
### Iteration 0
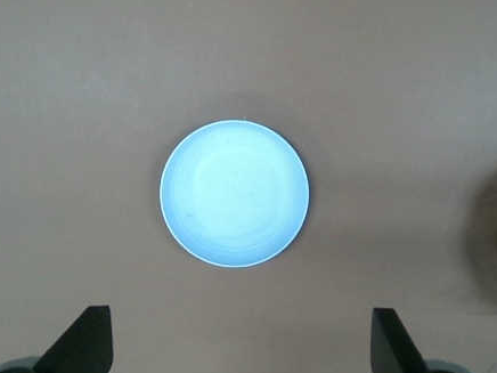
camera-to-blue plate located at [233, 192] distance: 60.8 cm.

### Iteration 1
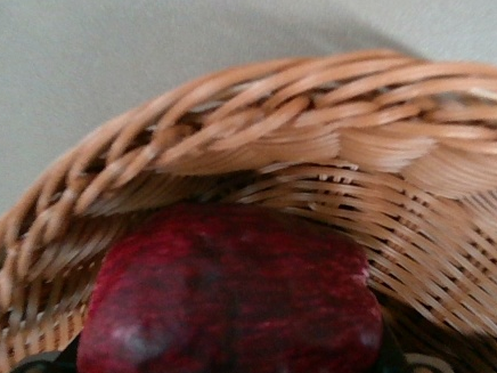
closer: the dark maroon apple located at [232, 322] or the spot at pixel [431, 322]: The dark maroon apple located at [232, 322].
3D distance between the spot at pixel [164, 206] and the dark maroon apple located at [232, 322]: 4.8 cm.
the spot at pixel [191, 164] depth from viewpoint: 11.3 cm.

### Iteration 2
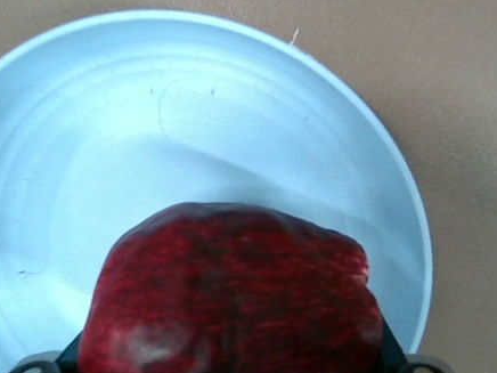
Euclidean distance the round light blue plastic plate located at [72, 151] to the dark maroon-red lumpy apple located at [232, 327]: 10.5 cm.
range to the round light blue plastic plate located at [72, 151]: 17.7 cm.
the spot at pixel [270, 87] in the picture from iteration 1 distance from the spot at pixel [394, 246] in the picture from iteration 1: 8.8 cm.

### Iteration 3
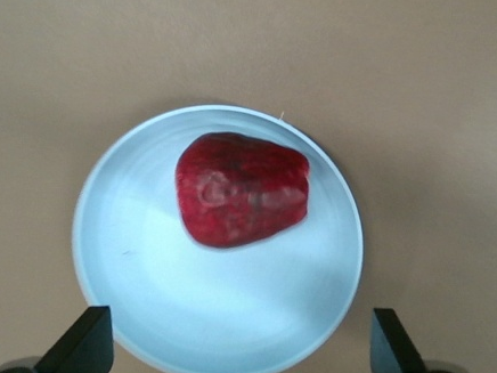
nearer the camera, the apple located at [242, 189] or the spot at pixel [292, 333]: The apple located at [242, 189].
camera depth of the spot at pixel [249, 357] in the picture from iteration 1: 10.6 cm.
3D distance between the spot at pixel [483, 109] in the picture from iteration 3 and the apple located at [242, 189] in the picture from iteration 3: 18.5 cm.
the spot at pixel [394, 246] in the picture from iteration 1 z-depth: 15.8 cm.
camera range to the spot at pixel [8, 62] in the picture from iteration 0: 60.0 cm.
